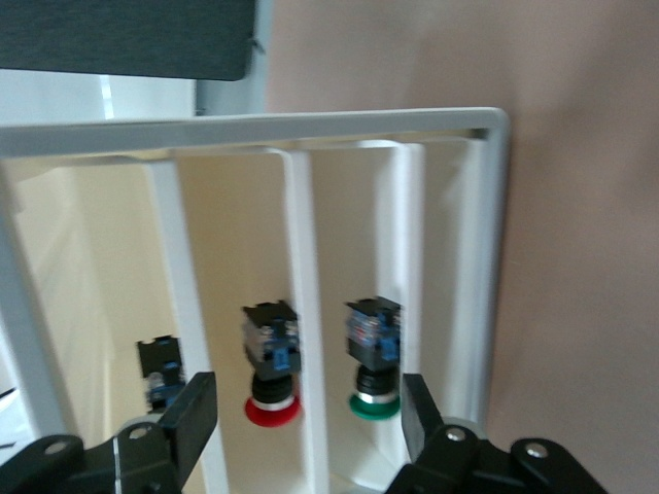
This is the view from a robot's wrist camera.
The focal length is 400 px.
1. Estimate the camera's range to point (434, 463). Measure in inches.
3.8 inches
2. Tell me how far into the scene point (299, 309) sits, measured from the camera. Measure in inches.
9.2 inches
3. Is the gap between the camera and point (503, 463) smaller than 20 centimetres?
Yes
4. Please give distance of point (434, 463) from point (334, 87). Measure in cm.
43.3 centimetres
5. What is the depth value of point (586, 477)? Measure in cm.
9.2 centimetres
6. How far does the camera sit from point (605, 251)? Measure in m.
0.232 metres
